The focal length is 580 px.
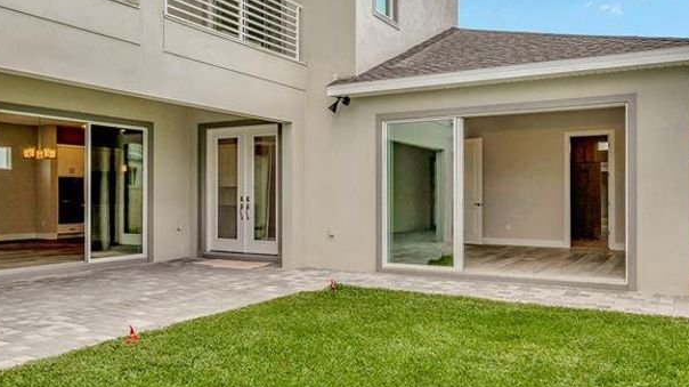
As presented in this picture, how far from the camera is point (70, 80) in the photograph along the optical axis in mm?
6025

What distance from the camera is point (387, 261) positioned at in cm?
968

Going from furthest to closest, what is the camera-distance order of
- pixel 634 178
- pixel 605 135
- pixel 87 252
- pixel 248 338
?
pixel 605 135 → pixel 87 252 → pixel 634 178 → pixel 248 338

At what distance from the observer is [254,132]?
10.8 meters

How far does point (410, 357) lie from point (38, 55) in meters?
4.61

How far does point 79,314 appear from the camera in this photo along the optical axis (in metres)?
6.30

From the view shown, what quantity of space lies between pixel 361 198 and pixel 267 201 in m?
2.08

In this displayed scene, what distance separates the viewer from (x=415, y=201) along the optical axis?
9.57 meters

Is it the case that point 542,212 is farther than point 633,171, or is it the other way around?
point 542,212

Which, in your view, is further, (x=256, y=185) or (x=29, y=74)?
(x=256, y=185)

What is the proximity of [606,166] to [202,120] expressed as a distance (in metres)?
9.58

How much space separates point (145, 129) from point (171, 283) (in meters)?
3.31

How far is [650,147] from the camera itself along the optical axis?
25.4ft

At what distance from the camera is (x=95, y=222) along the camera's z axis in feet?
31.8

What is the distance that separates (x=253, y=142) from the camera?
10.9m

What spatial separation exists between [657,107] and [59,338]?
7.50 metres

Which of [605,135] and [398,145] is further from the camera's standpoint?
[605,135]

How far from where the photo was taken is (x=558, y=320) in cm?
621

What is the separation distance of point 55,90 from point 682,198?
893cm

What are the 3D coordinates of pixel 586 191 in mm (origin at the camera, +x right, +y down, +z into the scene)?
(5857, -93, 14403)

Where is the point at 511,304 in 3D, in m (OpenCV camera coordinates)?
(1.96, 1.28, 7.07)

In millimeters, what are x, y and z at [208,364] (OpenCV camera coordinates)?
(-1060, 1309, 4562)

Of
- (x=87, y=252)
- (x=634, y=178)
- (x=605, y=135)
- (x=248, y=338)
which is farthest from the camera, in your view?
(x=605, y=135)
